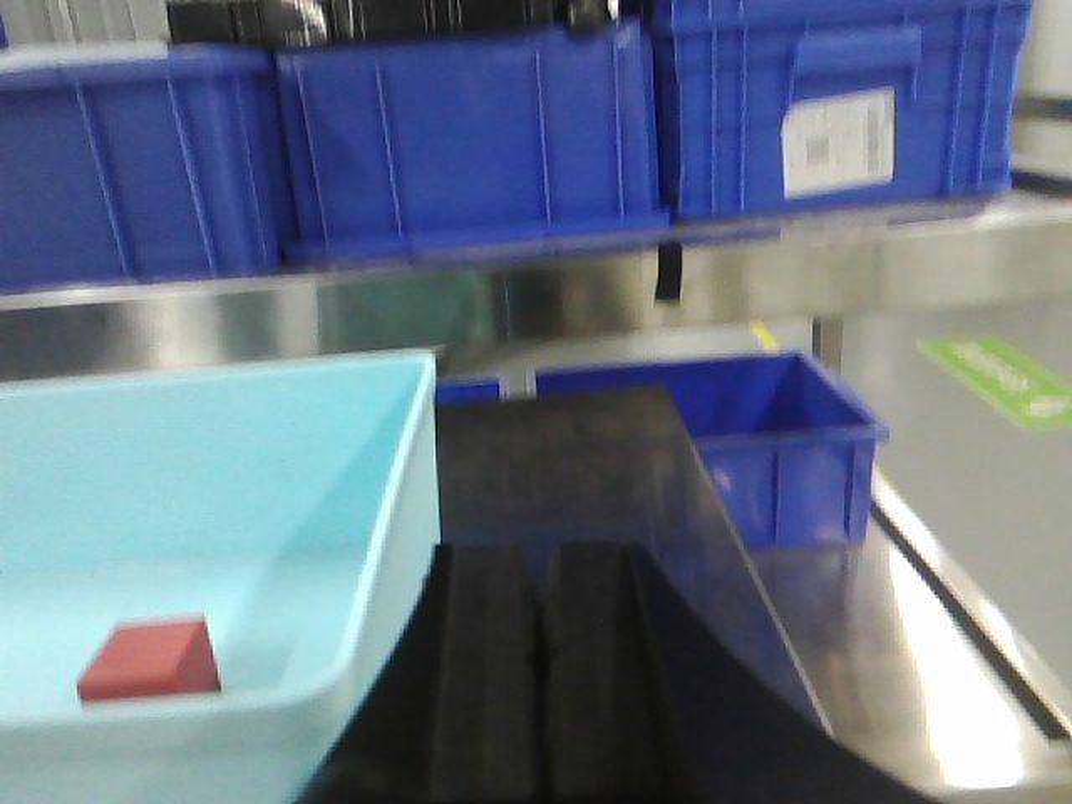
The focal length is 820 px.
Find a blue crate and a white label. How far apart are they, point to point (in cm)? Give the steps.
Blue crate: pixel (438, 143), depth ≈ 73.1 cm
White label: pixel (840, 138), depth ≈ 74.3 cm
Gap across the image ≈ 35.8 cm
Depth gap = 74.3 − 73.1 = 1.2 cm
Straight-line distance = √(gap across the image² + depth gap²) = √(35.8² + 1.2²) = 35.8 cm
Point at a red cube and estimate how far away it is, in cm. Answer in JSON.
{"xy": [146, 657], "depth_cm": 29.4}
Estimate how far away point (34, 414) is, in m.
0.40
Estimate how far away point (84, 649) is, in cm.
36.8
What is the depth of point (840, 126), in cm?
73.9
